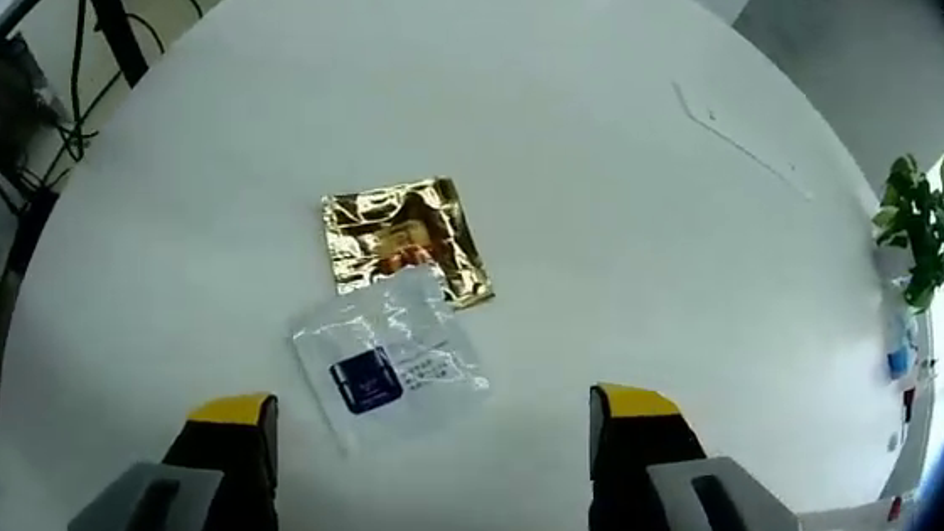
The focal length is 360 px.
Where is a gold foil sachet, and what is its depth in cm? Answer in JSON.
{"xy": [381, 230], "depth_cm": 16.6}
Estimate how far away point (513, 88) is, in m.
0.229
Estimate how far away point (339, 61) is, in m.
0.218
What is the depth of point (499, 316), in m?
0.157
